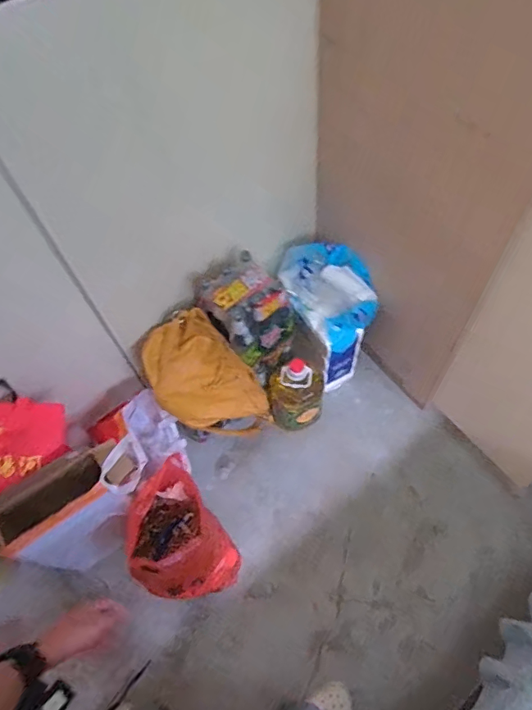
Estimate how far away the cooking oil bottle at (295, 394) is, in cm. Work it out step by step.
Opposite edges: (295, 357), (295, 430)
Actual size ≈ 22.7 cm
Size in pixels = 430 - 357 = 73 px
Focal length ≈ 470 px
Distance from the camera = focal length · actual size / size in pixels = 470 · 22.7 / 73 = 146.2 cm
